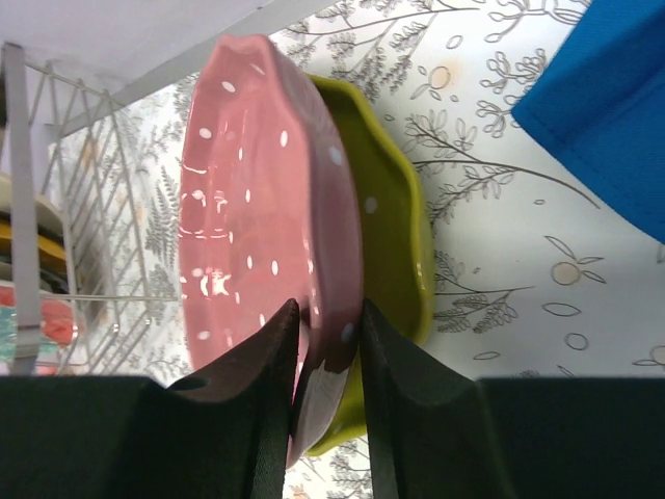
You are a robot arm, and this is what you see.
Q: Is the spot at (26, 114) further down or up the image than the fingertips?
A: up
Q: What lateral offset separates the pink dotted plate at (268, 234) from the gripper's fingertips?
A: left: 0.029 meters
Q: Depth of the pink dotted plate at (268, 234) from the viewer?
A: around 0.193 meters
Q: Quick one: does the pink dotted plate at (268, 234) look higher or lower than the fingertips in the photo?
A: higher
